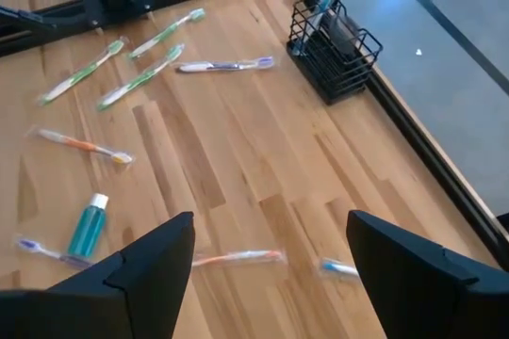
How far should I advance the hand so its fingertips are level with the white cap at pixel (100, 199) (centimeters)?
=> 31.6 centimeters in the pointing direction.
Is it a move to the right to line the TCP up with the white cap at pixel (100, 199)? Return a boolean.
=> False
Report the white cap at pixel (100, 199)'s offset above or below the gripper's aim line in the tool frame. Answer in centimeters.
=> Go 14.7 centimeters down.
